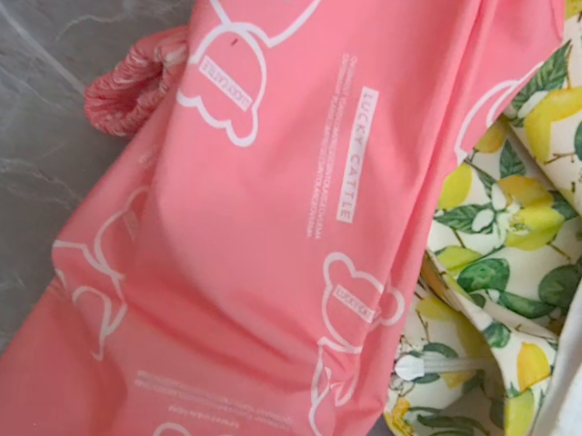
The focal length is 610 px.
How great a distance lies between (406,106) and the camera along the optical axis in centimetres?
18.2

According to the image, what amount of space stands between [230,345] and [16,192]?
122mm

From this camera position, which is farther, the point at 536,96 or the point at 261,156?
the point at 536,96

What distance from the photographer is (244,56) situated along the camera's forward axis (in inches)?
7.27

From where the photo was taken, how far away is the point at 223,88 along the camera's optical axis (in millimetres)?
185

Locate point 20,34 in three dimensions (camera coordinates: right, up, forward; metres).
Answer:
(-0.116, 0.072, 0.288)

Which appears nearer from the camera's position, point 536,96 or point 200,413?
point 200,413

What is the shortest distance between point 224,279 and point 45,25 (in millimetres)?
168

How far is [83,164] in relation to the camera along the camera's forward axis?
26.7 cm

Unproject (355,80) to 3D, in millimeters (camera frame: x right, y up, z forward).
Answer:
(20, 37, 187)

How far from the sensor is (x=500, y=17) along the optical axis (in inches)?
7.23

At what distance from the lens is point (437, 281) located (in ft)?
0.756

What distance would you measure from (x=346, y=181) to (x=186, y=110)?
1.95 inches

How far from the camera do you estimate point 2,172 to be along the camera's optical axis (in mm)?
259

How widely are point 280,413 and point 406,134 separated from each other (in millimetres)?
87

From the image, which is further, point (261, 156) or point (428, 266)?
point (428, 266)

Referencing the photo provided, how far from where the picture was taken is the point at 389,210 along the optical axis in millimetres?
179

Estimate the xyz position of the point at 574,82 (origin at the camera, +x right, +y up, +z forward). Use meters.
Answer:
(0.110, 0.048, 0.235)

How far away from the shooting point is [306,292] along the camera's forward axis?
0.606ft

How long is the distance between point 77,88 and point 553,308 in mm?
217

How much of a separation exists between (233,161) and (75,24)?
14.9 cm
